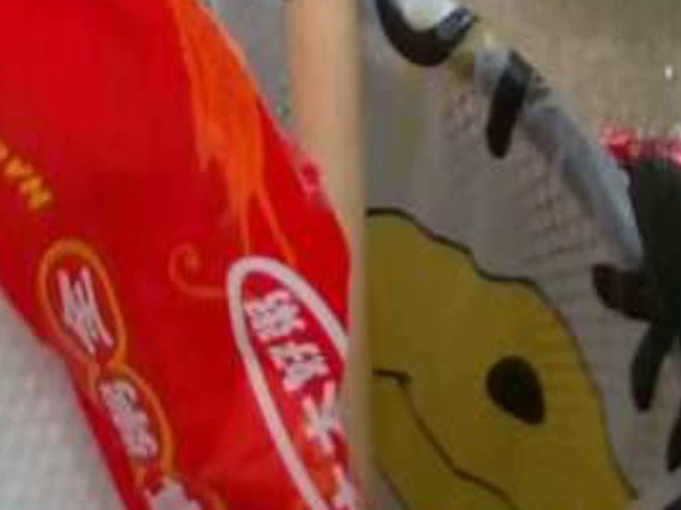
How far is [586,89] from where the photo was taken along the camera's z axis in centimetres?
72.0

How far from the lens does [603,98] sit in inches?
28.06

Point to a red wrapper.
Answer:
(145, 256)

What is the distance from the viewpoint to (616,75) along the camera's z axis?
2.401 feet

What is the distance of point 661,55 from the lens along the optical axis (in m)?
0.751
